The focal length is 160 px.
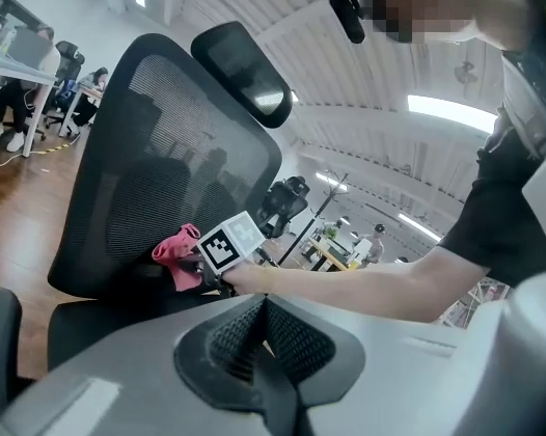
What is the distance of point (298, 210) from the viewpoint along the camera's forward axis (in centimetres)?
196.2

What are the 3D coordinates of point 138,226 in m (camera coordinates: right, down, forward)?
(-0.254, 0.016, 0.240)

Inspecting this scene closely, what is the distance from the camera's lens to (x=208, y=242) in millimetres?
233

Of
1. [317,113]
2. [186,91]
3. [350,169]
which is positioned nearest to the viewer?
[186,91]

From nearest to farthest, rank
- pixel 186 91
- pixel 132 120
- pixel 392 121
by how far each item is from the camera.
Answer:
pixel 132 120 → pixel 186 91 → pixel 392 121

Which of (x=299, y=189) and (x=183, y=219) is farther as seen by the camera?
(x=299, y=189)

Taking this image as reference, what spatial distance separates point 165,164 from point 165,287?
27.3cm

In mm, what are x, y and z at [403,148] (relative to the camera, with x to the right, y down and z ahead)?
(2245, -1183, 2152)

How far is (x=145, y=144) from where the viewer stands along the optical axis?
223 millimetres

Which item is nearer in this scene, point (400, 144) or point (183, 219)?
point (183, 219)

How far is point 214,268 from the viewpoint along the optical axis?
0.782 feet

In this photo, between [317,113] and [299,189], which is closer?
[299,189]

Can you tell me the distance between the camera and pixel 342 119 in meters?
2.249

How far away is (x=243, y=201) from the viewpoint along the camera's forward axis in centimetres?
43.6

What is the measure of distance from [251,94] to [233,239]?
0.409 m

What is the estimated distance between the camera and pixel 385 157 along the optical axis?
2.702 metres

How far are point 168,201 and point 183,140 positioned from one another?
13.1 centimetres

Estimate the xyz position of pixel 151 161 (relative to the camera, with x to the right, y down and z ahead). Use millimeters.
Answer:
(-227, -108, 238)

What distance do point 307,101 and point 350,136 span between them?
1138 mm

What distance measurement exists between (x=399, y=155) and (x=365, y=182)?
164.5 cm

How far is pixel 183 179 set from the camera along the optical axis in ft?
0.967

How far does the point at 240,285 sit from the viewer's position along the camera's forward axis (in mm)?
245

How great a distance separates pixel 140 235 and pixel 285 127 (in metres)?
4.730
